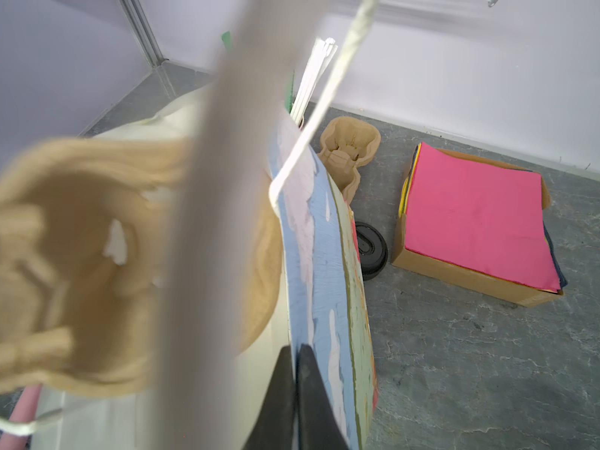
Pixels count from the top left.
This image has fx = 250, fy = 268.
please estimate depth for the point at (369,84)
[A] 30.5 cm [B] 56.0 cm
B
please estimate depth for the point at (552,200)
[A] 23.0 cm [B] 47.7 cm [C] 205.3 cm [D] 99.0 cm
B
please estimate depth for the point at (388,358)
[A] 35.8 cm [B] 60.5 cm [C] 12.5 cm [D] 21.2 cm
A
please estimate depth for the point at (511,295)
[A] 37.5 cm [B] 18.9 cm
A
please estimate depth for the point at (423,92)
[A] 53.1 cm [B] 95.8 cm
A
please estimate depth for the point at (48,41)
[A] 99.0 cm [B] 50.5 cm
B
